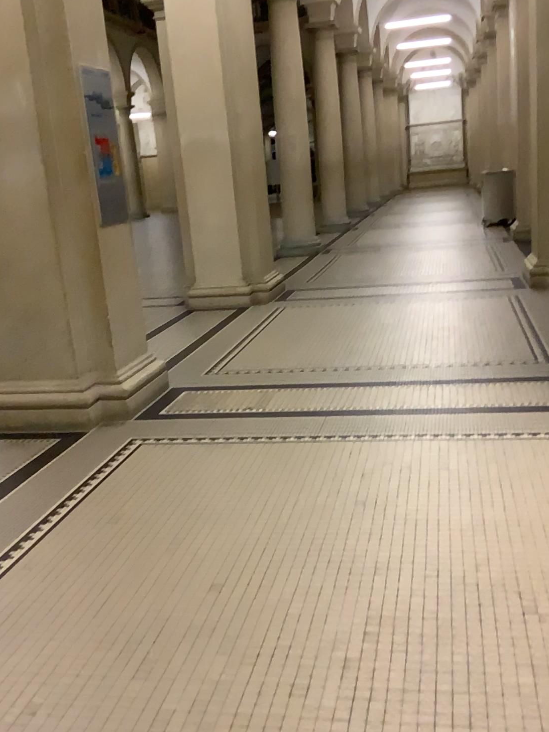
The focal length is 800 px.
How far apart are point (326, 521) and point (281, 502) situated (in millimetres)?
300

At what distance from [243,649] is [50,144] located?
3.23m

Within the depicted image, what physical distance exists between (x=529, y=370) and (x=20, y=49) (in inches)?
137

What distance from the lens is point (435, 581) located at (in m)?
2.70

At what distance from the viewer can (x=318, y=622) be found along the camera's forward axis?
2530mm

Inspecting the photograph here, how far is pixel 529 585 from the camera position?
2617 millimetres

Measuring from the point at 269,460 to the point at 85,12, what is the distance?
2747 mm

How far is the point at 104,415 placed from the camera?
4.86 metres

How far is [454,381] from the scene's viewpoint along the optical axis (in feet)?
15.9

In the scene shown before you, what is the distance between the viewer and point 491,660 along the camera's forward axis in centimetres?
226

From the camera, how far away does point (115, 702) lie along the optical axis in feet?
7.36

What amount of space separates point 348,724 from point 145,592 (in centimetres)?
98

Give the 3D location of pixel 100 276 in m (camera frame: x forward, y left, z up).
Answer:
(4.83, 1.05, 0.54)

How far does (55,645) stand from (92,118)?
316cm

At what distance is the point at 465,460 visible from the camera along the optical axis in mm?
3726

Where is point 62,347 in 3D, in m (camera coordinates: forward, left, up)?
(4.89, 1.29, 0.11)

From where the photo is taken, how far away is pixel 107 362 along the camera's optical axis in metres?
4.96

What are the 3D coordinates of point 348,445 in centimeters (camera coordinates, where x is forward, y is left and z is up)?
(411, -38, -41)
